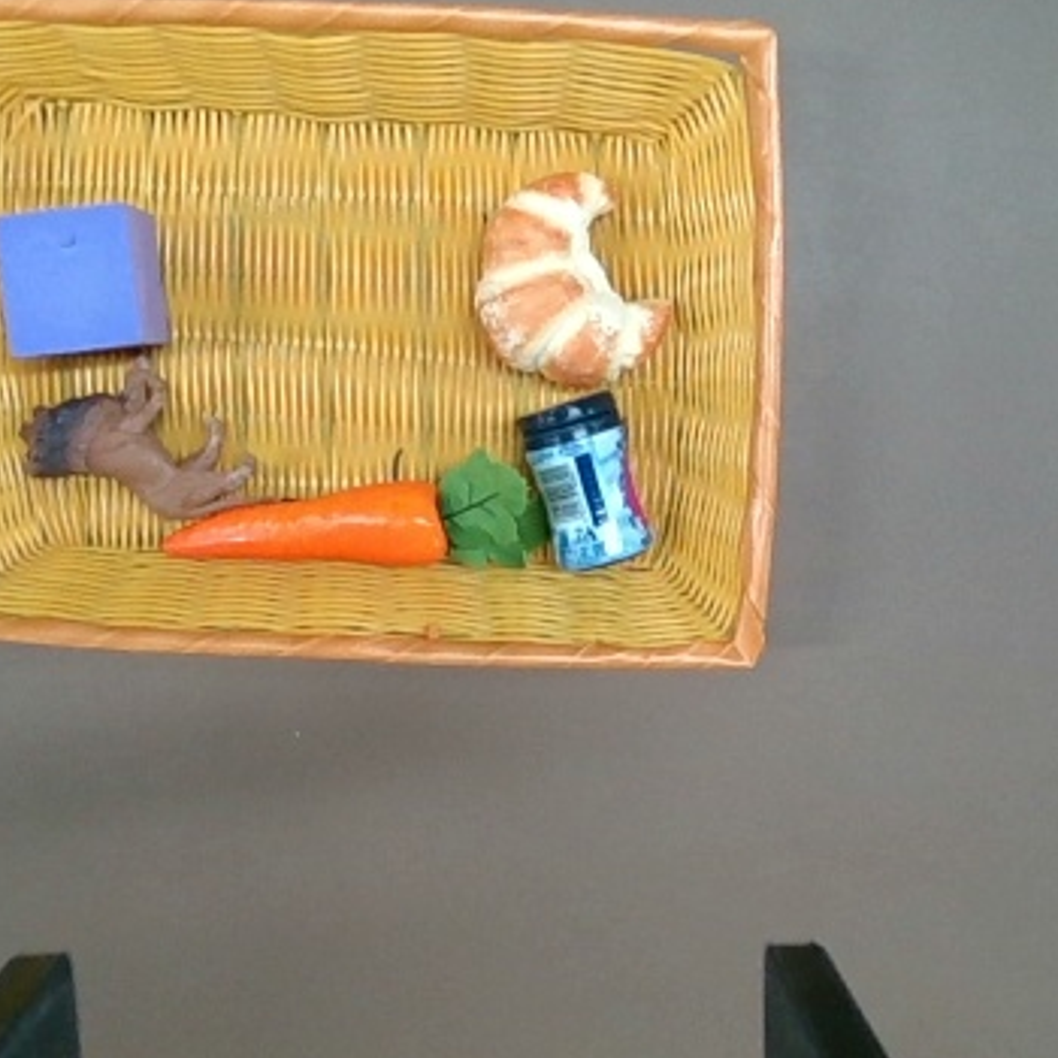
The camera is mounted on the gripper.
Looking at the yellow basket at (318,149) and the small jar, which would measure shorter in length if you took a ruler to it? The small jar
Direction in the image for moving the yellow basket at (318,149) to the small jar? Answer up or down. Down
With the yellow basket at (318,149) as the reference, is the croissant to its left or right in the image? Right
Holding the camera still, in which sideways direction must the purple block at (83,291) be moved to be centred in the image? Right
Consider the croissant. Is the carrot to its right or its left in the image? Left
